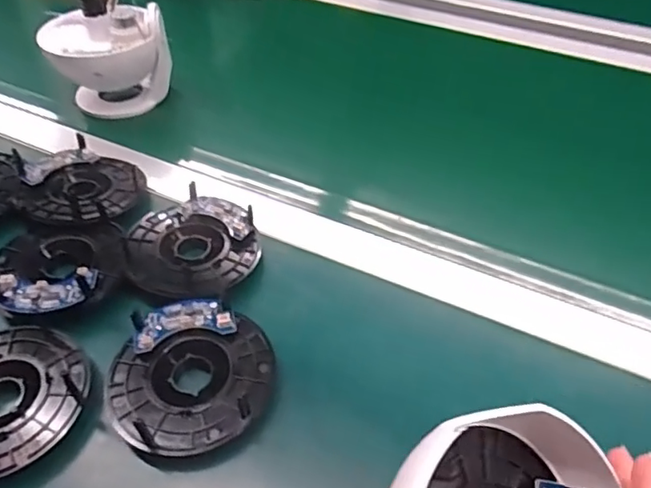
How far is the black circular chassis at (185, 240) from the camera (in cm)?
41.8
